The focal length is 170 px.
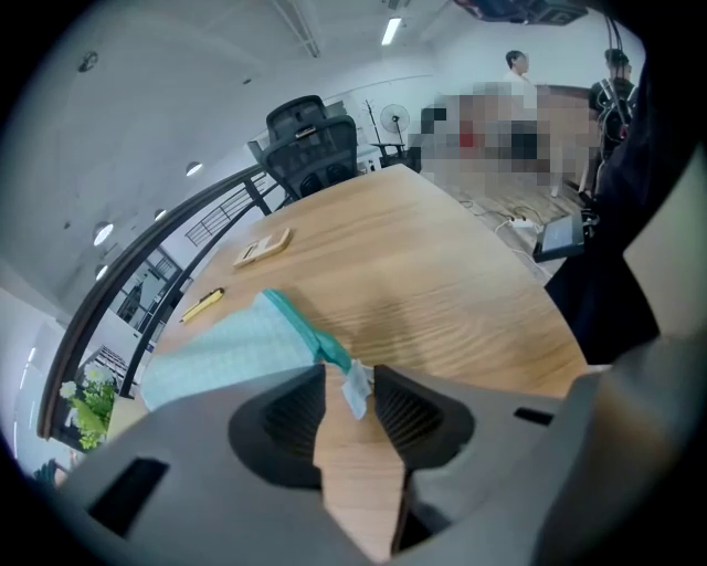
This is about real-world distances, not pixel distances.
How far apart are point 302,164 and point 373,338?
94.3cm

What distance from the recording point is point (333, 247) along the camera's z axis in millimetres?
262

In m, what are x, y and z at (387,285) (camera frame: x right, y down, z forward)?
(0.038, 0.003, 0.174)

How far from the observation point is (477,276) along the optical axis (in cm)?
14.0

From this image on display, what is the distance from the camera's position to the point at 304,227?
365mm

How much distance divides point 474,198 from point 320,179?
68.79 inches

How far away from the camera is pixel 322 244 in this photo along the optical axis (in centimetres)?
28.1

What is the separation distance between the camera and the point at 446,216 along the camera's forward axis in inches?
8.56

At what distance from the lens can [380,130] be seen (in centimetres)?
369.9

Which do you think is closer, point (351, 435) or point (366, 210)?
point (351, 435)

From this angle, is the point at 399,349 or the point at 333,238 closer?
the point at 399,349

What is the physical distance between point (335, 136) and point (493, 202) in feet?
5.745

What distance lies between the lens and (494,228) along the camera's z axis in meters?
1.146

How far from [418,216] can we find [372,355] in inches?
8.51

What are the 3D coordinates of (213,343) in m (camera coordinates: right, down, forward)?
(-0.179, 0.079, 0.174)

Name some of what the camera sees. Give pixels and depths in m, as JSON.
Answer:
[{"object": "pouch", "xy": [221, 343], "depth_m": 0.171}]

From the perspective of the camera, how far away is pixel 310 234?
323mm

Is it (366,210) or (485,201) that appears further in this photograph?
(485,201)
